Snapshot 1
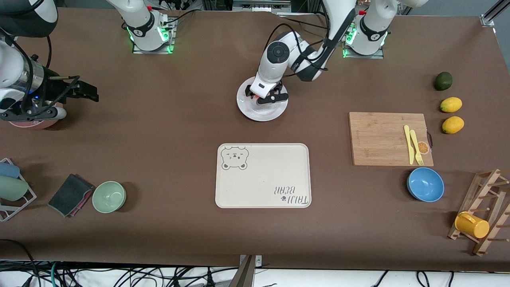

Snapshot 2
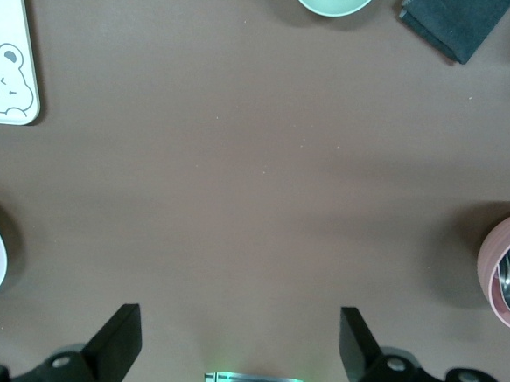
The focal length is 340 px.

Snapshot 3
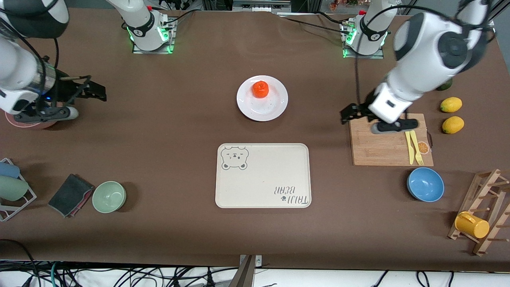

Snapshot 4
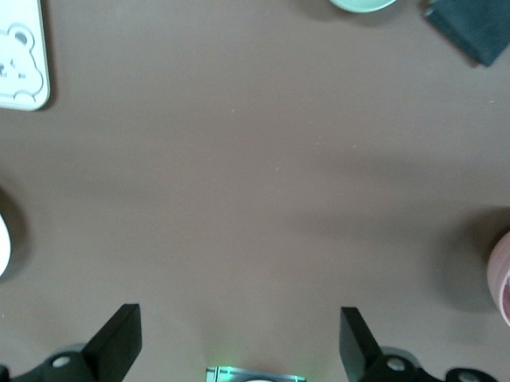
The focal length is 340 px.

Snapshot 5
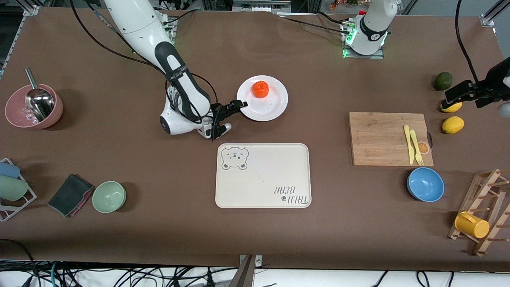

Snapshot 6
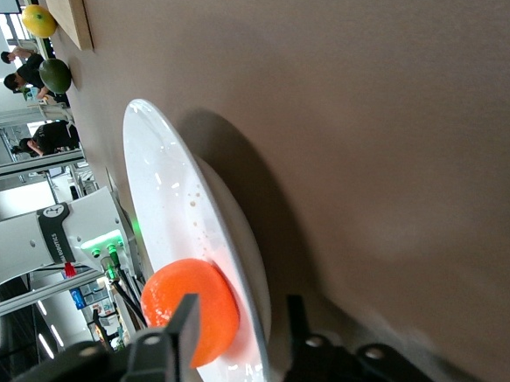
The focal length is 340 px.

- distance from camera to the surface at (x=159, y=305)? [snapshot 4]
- Approximately 23.7 inches.
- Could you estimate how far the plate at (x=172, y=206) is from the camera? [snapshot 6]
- Approximately 10.8 inches.
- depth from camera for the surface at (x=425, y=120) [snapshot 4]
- Approximately 18.5 inches.
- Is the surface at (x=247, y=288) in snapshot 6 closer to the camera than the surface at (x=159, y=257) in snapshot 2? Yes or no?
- Yes.
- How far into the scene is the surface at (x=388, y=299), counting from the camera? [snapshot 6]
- Approximately 4.2 inches.
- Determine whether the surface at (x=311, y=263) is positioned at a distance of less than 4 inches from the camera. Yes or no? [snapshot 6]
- No.
